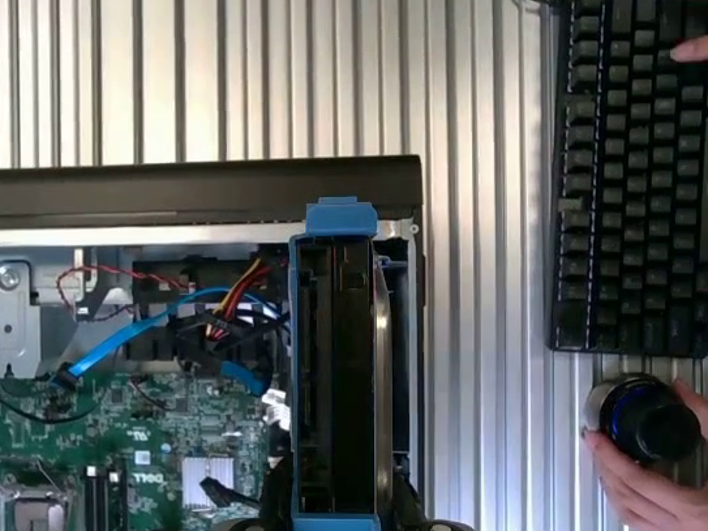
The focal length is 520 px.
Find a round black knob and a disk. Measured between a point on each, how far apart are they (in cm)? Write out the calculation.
Round black knob: pixel (647, 420), depth ≈ 38.0 cm
Disk: pixel (334, 368), depth ≈ 11.9 cm
Gap across the image ≈ 26.7 cm
Depth gap = 38.0 − 11.9 = 26.1 cm
Distance = √(gap across the image² + depth gap²) = √(26.7² + 26.1²) = 37.3 cm
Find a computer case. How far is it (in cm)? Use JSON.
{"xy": [140, 191], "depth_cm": 29.7}
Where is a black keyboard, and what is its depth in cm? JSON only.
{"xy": [634, 171], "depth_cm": 40.6}
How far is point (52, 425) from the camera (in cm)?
45.8
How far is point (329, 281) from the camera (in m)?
0.121
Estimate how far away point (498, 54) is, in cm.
44.7
